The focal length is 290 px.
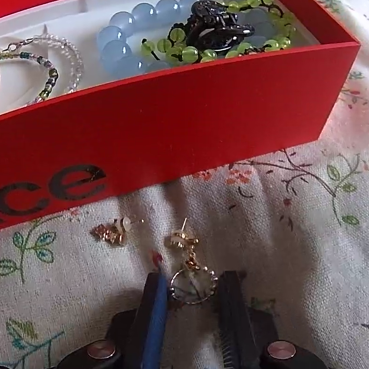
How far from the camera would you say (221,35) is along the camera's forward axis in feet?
0.38

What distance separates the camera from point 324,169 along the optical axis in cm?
14.3

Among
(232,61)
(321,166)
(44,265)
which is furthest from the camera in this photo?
(321,166)

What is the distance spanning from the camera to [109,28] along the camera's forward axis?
5.13 inches

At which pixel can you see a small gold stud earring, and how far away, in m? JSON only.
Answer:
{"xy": [113, 233], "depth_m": 0.131}

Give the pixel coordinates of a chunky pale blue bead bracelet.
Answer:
(124, 32)

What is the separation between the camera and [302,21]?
13.3cm

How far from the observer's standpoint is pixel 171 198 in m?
0.14

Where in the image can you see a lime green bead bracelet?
(196, 47)

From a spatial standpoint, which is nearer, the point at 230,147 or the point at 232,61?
the point at 232,61

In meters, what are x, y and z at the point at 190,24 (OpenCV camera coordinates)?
(0.002, -0.062, 0.124)

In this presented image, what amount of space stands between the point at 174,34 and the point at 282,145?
0.218 feet

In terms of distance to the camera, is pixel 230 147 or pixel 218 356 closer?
pixel 218 356

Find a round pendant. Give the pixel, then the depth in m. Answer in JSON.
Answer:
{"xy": [190, 272], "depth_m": 0.122}

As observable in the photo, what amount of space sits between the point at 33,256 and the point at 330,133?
0.14 m

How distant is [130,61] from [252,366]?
4.17 inches

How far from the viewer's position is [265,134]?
13.7cm

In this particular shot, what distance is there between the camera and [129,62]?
120 mm

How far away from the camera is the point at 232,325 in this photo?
8.9 cm

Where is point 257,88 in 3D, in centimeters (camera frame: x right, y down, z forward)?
(2.4, -3.2, 11.1)

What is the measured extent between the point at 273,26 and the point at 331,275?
100 millimetres

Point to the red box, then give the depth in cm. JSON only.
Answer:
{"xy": [120, 135], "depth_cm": 10.9}
